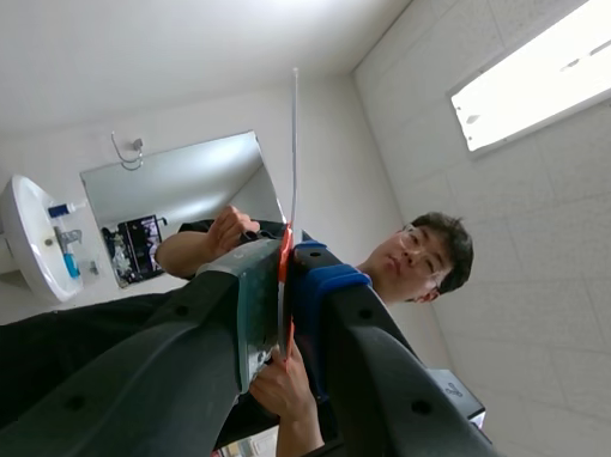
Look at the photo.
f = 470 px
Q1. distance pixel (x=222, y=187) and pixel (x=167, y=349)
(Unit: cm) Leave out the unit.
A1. 276

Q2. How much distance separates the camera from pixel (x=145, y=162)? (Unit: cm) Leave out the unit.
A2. 246

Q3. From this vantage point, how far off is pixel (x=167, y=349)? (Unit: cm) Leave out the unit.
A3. 7

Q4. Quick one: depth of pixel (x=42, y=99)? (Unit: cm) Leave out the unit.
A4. 200

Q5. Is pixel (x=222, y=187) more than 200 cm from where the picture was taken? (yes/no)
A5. yes

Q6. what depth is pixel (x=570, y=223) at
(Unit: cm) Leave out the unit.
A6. 167

